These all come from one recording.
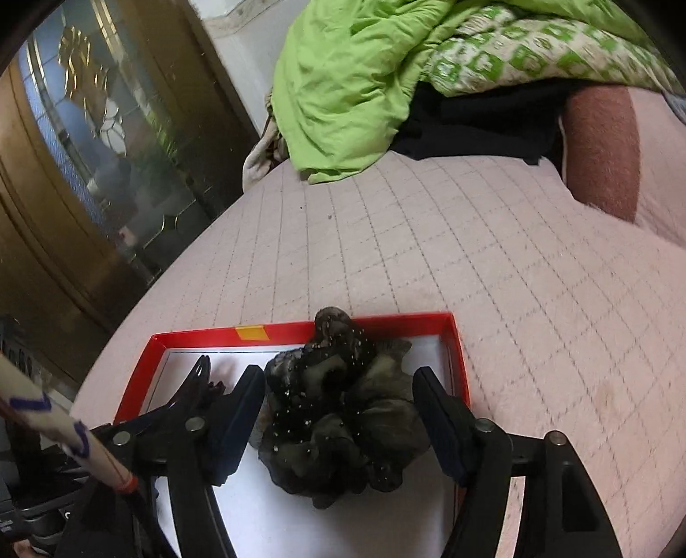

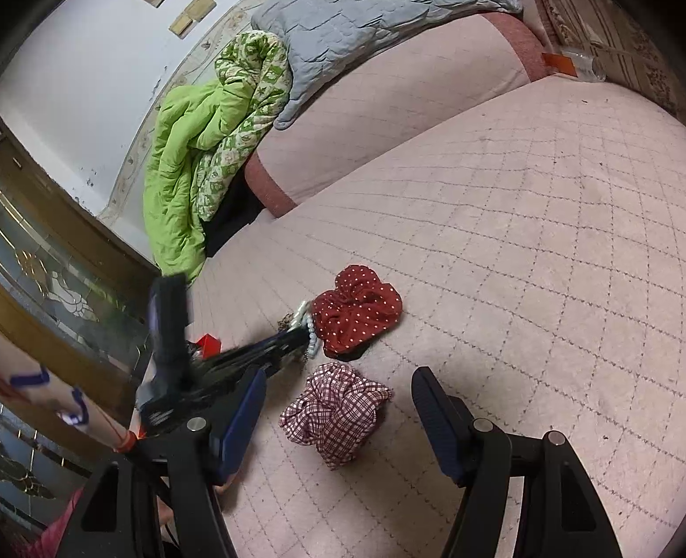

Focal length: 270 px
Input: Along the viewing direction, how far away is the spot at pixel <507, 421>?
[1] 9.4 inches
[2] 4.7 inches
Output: 2
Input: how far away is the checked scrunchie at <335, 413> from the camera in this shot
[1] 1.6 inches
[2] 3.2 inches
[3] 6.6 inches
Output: 3
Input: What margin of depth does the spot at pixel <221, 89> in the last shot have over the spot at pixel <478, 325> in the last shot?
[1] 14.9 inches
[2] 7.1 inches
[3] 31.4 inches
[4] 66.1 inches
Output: 1
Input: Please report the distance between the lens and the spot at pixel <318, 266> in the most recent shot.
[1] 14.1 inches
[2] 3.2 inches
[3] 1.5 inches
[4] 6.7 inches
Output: 1
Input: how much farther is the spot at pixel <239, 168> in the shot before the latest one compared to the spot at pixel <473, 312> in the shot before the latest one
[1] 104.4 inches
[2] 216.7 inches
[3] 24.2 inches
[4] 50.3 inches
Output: 3
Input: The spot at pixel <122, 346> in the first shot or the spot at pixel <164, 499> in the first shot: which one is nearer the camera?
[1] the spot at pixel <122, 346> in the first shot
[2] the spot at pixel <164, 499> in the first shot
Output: 2
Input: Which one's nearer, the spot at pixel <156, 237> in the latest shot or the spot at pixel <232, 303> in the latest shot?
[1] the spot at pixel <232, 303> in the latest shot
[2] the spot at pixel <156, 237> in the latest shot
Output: 1
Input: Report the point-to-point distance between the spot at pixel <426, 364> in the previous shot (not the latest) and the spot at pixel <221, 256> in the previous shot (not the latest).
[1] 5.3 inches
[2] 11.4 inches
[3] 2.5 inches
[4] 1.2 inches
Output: 2
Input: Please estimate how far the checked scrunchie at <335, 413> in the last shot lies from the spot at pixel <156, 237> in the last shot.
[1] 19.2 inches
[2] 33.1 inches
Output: 2
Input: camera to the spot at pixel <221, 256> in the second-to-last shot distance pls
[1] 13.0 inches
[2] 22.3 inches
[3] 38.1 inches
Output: 1
